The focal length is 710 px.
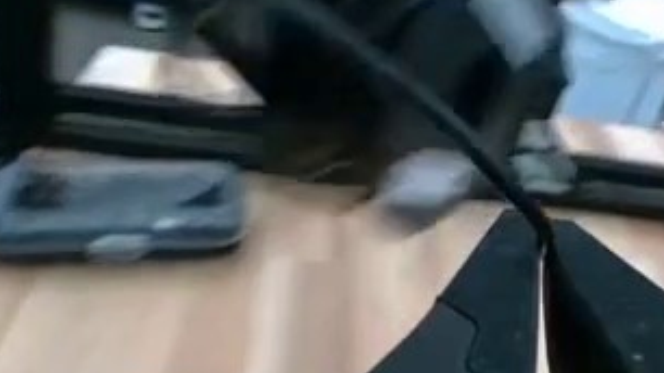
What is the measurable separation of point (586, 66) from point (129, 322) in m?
1.458

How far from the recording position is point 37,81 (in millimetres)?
547

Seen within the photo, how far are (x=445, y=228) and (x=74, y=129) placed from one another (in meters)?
0.292

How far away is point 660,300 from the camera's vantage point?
72mm

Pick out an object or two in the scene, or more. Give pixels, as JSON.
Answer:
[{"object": "thin black strand", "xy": [428, 107]}]

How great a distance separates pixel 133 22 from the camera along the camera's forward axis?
2.419 metres

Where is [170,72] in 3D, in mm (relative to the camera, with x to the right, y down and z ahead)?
(-147, -108, 692)

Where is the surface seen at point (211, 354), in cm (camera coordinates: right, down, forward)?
(-6.6, 9.6, 43.8)

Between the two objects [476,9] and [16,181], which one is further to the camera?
[16,181]

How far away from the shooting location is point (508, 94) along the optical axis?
0.170 m

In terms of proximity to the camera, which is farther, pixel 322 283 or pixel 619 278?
pixel 322 283

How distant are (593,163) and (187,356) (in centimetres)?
40.7

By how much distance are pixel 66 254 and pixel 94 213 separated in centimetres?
2.9

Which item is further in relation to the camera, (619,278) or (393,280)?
(393,280)

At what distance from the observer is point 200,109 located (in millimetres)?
619

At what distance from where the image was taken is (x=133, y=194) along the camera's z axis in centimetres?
50.0

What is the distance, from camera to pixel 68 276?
474mm

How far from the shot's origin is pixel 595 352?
7.2cm
